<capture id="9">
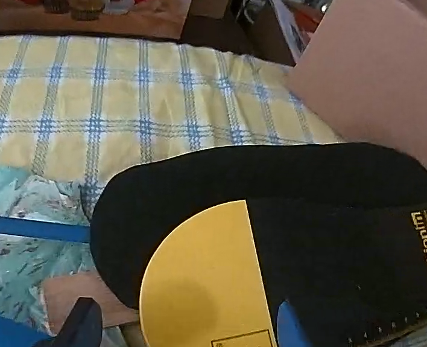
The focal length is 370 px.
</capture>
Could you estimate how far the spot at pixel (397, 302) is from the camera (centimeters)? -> Roughly 16.5 centimeters.
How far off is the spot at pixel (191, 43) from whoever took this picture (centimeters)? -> It's roughly 59.2 centimeters from the lens.
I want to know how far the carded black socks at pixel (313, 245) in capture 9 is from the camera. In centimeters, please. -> Looks like 16.2 centimeters.
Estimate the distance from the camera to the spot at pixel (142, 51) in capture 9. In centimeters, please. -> The camera is 25.4 centimeters from the spot at pixel (142, 51) in capture 9.
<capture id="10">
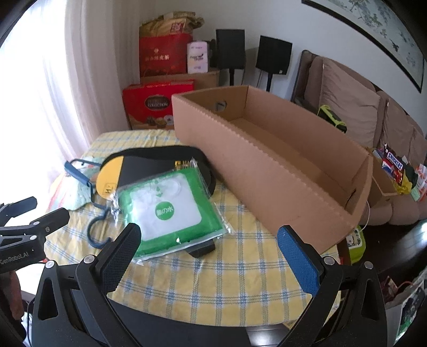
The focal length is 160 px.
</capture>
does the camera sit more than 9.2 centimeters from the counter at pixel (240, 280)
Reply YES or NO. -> YES
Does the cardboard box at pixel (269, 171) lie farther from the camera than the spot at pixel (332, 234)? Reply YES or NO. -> YES
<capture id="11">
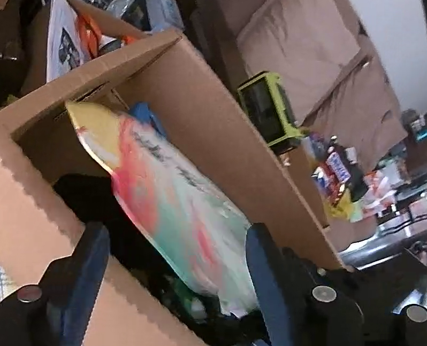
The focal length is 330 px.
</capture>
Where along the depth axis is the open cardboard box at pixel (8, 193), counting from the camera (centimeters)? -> Close to 13.1 centimeters.
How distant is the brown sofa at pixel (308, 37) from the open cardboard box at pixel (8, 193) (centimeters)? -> Somewhere around 92.7 centimeters.
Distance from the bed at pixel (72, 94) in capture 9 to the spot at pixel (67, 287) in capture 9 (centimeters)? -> That's roughly 12.4 centimeters.
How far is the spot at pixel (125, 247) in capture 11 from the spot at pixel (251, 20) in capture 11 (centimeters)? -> approx 75.0 centimeters
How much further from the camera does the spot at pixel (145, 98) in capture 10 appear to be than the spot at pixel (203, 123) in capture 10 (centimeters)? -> Around 35.2 centimeters deeper.
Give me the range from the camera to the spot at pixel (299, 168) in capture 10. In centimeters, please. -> Approximately 32.8 centimeters.
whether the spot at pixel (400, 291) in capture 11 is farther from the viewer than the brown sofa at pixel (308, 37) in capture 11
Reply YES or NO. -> NO
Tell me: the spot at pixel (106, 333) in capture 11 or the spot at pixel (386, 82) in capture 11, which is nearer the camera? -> The spot at pixel (106, 333) in capture 11, it seems.
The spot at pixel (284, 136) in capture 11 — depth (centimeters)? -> Around 58.5 centimeters.
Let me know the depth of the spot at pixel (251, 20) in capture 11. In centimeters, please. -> About 82.4 centimeters.
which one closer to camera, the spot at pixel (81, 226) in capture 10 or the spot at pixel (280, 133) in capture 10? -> It looks like the spot at pixel (81, 226) in capture 10 is nearer.
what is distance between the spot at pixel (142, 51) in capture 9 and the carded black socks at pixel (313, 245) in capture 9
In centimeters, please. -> About 17.8 centimeters, straight-line.
